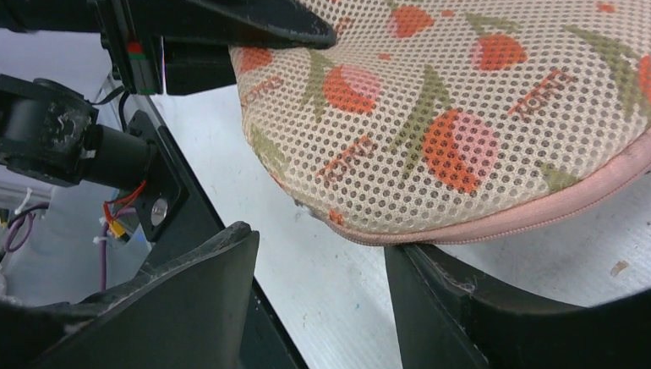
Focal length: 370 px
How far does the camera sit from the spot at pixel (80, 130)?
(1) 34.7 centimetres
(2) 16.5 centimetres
(1)
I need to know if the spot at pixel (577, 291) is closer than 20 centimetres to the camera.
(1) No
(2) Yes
(2)
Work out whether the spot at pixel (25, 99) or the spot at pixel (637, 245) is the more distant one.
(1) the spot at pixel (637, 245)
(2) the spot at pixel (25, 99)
(2)
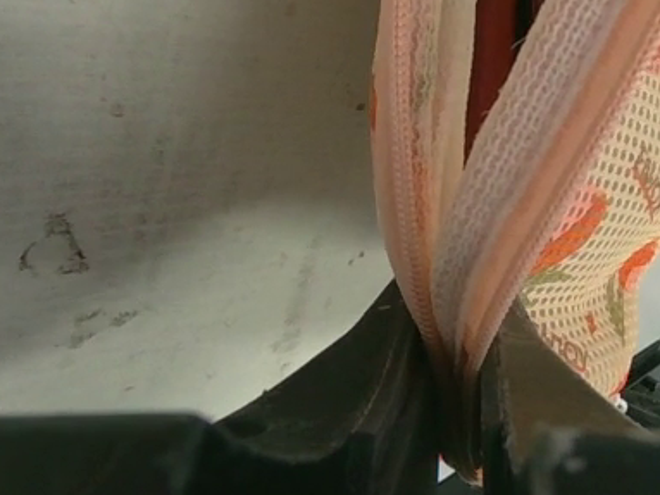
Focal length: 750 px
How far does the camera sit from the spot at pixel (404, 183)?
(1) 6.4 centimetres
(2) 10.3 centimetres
(2)
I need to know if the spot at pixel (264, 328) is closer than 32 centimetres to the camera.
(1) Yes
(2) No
(1)
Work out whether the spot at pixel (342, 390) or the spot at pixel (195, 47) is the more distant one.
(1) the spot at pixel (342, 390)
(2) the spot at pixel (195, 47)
(2)
